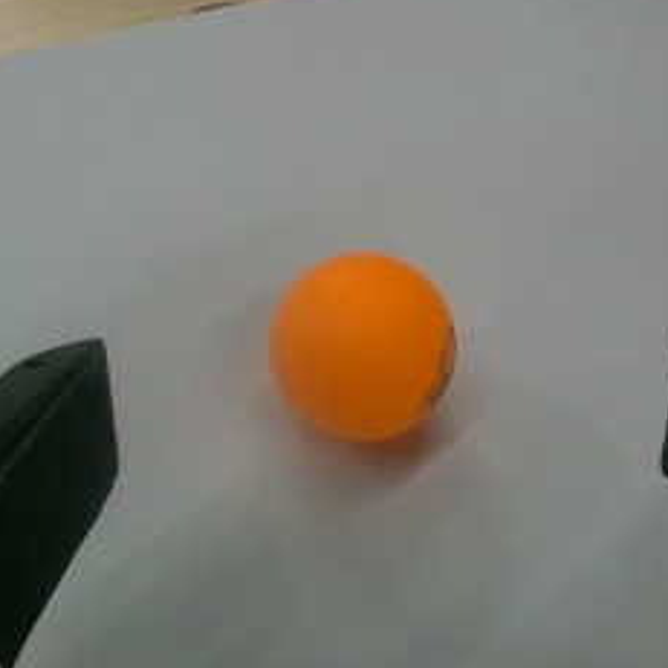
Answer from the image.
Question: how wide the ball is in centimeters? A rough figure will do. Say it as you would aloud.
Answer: Four centimetres.

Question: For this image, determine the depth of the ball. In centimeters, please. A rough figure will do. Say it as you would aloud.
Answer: Twelve centimetres.

